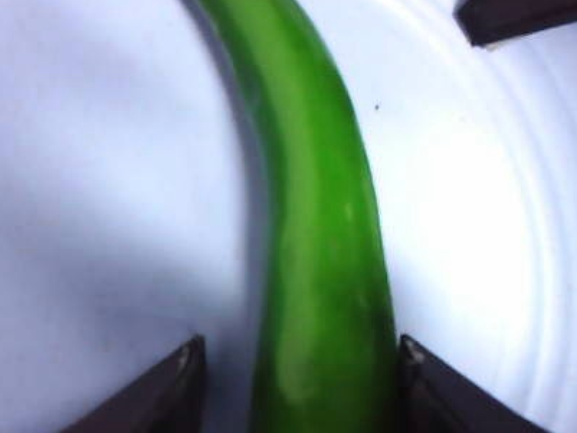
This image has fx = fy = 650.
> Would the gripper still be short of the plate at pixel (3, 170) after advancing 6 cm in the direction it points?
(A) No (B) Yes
(A)
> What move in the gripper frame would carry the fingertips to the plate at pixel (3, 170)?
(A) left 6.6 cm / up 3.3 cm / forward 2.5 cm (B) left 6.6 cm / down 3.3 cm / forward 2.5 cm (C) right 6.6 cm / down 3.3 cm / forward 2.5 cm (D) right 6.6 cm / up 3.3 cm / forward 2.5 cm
(A)
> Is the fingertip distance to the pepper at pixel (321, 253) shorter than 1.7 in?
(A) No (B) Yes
(B)
